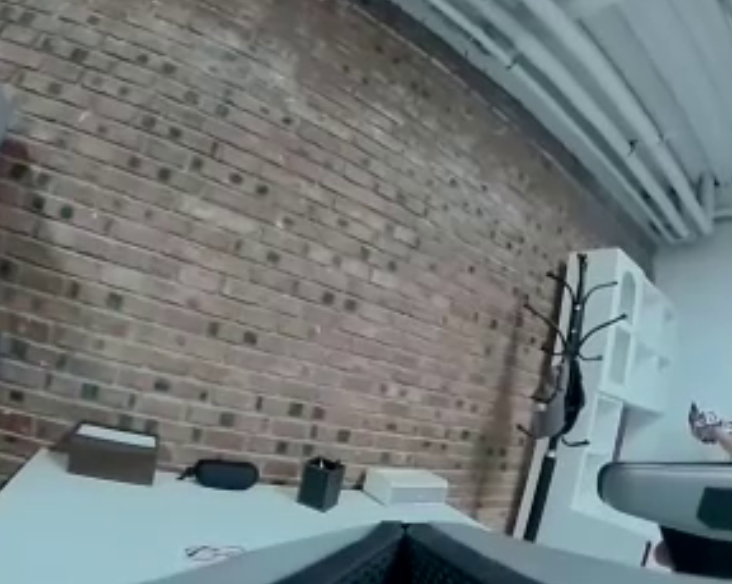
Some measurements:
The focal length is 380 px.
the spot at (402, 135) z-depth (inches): 53
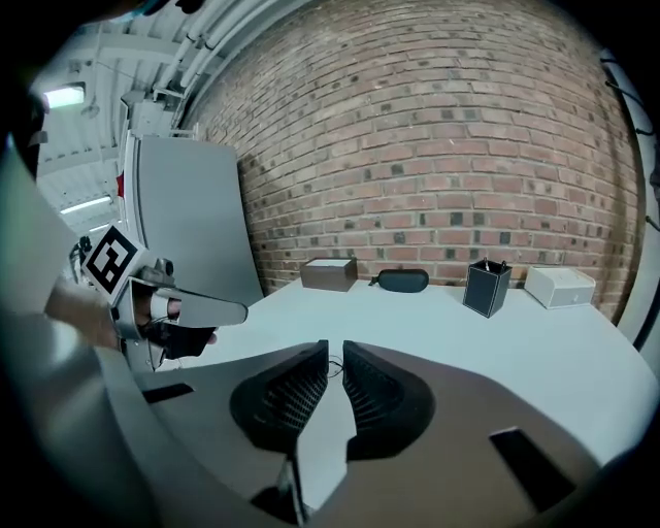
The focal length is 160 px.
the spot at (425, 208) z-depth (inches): 18
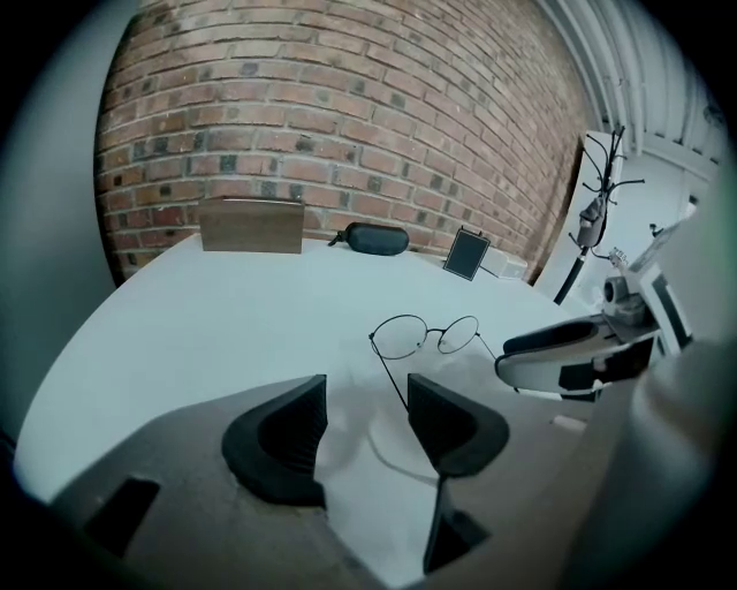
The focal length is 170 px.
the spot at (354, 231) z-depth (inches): 15
